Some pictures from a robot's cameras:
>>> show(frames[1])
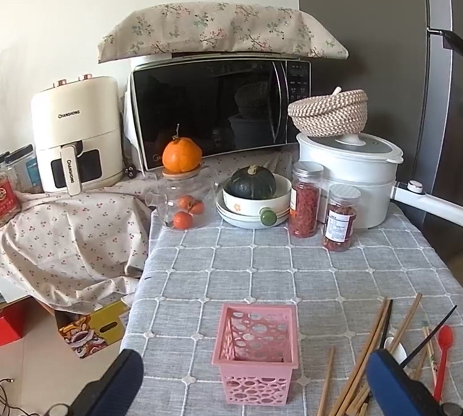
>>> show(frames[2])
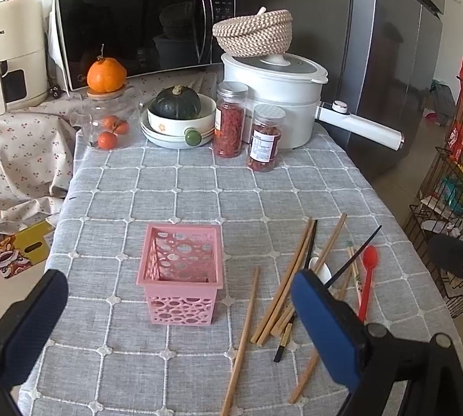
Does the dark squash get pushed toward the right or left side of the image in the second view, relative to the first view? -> left
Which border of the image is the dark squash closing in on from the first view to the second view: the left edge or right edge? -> left edge
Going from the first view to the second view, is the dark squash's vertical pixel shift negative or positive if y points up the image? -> positive
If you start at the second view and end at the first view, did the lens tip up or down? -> up
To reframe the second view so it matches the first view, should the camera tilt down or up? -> up
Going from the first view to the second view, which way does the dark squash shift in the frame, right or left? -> left
